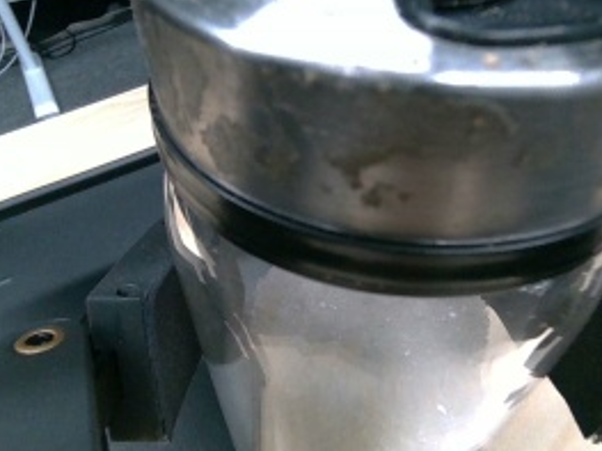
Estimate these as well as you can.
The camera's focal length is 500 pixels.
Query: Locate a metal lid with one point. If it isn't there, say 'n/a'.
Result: (x=429, y=69)
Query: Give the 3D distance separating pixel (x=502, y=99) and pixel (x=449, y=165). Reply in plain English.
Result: Best guess: 0.7 cm.
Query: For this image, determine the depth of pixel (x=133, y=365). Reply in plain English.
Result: I'd say 7.3 cm.
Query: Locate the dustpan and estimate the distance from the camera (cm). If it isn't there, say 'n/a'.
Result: n/a
